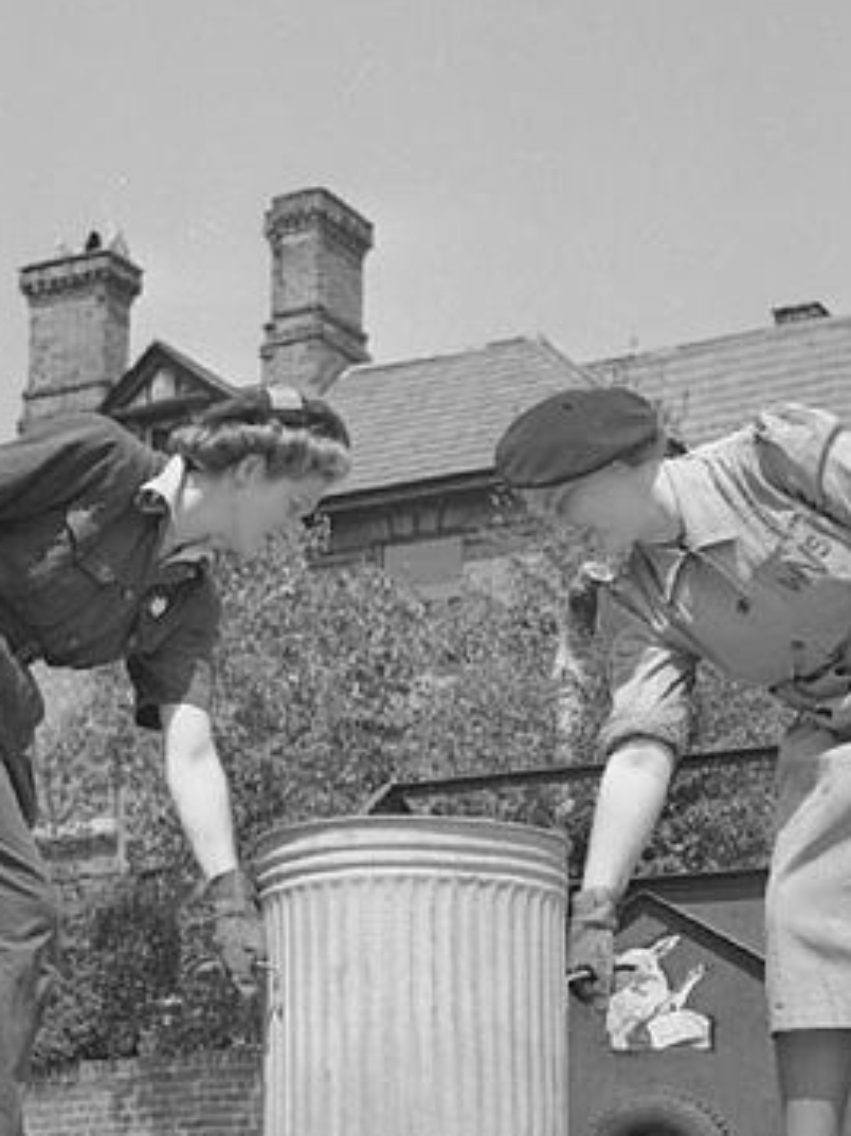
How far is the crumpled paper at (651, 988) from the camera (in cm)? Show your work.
Opposite edges: (659, 937), (659, 1052)
Real span ≈ 29.6 cm
Span in pixels = 1052 - 937 = 115 px
Focal length ≈ 2190 px
Depth = focal length × real span / span in pixels = 2190 × 29.6 / 115 = 563.7 cm
